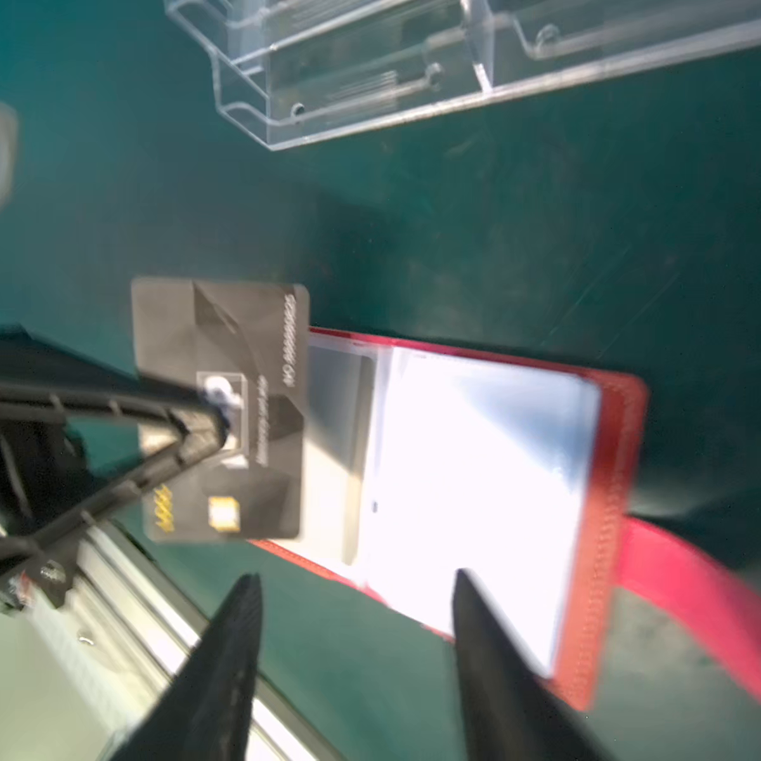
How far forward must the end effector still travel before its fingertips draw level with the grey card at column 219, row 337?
Around 6.0 cm to go.
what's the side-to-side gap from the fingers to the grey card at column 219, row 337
3.8 cm to the left, more or less.
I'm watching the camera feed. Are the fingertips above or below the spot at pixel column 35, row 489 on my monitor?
The fingertips appear below the spot at pixel column 35, row 489 in the picture.
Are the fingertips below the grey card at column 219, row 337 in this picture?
Yes.
